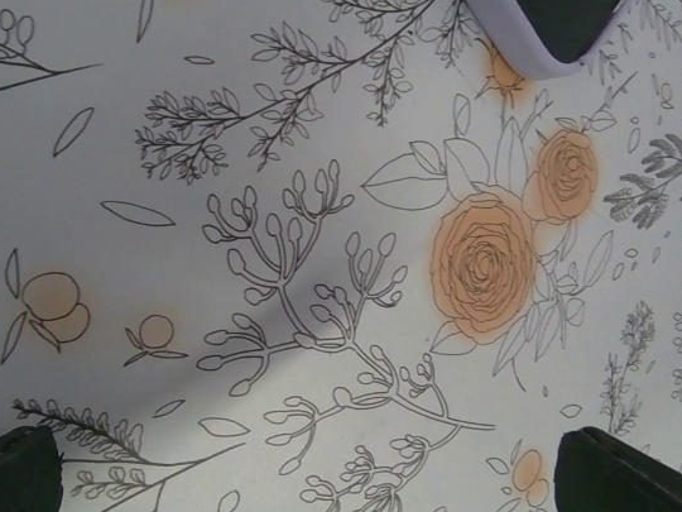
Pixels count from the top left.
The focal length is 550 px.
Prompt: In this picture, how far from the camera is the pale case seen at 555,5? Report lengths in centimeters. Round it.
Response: 14 cm.

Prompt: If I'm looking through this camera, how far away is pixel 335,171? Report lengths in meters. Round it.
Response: 0.12 m.

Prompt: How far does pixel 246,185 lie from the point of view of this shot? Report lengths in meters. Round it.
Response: 0.11 m.

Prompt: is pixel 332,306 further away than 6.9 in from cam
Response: No.

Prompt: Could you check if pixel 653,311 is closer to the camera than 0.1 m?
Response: No.

